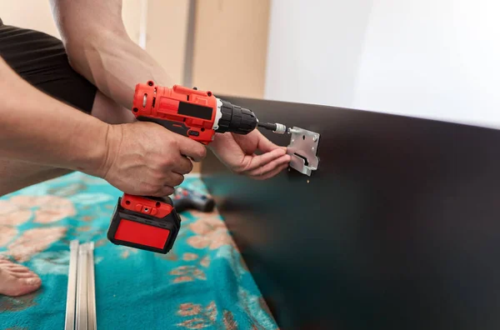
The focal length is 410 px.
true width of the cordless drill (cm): 17.6
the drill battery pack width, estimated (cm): 8.5
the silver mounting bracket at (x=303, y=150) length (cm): 5.7
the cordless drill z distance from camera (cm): 47.1
